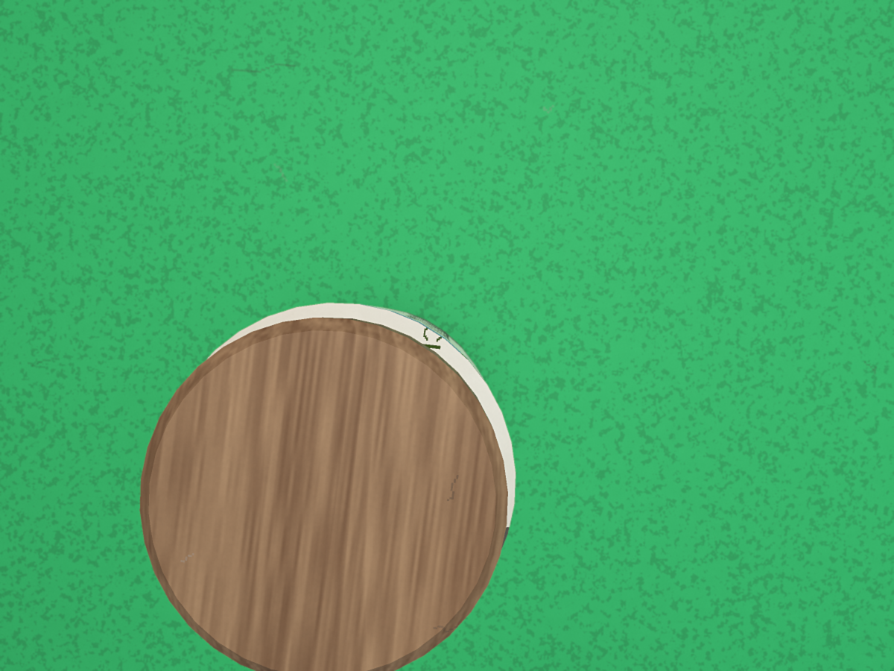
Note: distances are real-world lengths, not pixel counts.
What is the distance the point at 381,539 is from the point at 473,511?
0.01 meters

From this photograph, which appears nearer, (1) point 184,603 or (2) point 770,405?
(1) point 184,603

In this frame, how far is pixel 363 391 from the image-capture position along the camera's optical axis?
14.7cm

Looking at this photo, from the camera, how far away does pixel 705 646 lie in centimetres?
26.2

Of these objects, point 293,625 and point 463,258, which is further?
point 463,258

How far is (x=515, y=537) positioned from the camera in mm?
261

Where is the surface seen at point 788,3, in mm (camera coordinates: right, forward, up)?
(93, 259, 90)

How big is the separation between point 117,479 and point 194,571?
0.12 m

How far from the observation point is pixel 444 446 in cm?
14.8

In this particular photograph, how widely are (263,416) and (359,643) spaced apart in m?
0.04

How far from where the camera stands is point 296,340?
0.15m

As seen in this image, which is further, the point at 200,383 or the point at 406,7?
the point at 406,7

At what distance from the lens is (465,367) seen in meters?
0.17

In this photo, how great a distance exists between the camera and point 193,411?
14.7 cm

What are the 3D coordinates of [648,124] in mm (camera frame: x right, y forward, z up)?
(55, 259, 58)

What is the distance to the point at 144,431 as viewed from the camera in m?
0.26
